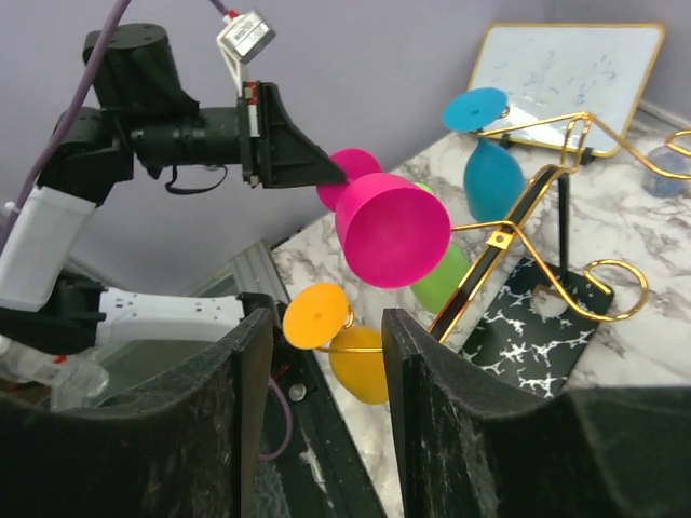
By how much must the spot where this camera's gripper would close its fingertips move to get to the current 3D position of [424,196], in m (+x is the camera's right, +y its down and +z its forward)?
(0.063, -0.065, 0.159)

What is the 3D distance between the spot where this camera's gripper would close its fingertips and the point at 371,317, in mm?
591

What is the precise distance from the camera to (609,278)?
24.06 inches

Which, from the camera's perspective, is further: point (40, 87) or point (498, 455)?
point (40, 87)

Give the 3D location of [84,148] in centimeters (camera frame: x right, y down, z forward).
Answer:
(-23.6, -10.1, 37.7)

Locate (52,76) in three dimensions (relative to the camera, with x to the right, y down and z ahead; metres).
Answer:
(-0.424, -0.266, 0.603)

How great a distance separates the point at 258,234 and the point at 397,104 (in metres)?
0.41

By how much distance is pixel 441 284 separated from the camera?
506 millimetres

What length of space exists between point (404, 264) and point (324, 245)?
0.55m

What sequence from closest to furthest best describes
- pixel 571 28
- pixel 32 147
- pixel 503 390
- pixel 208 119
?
1. pixel 503 390
2. pixel 208 119
3. pixel 32 147
4. pixel 571 28

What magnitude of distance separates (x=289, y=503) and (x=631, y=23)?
0.92 meters

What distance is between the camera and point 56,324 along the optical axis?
49.4cm

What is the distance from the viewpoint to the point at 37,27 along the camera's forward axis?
1.849 ft

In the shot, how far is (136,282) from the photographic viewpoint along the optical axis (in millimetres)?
889

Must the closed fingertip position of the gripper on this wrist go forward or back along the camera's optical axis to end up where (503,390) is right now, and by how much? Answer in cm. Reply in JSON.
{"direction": "back", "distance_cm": 7.3}

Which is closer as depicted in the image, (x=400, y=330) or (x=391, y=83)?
(x=400, y=330)

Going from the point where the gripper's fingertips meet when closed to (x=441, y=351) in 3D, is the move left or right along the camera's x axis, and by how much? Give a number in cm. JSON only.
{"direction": "right", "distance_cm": 2.9}

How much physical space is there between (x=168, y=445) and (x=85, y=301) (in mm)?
568

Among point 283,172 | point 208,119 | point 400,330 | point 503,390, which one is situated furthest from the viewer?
point 283,172

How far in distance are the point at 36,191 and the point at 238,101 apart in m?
0.21

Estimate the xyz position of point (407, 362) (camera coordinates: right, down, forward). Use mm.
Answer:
(14, 24, 102)

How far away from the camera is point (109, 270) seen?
843 mm

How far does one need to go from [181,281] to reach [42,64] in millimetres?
476

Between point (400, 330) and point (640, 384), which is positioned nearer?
point (400, 330)

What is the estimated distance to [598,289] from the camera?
0.59 metres

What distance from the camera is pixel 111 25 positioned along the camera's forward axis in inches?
13.00

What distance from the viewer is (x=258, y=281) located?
88.7cm
